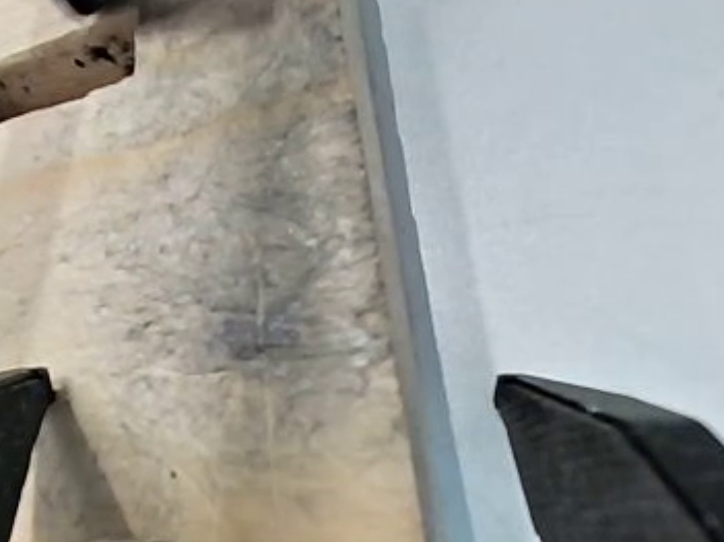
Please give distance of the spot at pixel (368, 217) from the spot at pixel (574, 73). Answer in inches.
2.6 inches
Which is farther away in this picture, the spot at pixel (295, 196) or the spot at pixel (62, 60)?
the spot at pixel (62, 60)
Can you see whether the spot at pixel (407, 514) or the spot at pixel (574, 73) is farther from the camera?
the spot at pixel (574, 73)
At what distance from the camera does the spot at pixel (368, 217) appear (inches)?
3.7 inches
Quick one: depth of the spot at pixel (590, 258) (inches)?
4.8 inches
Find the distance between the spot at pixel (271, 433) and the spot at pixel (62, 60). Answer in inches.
3.7 inches
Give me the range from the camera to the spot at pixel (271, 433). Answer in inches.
3.3 inches
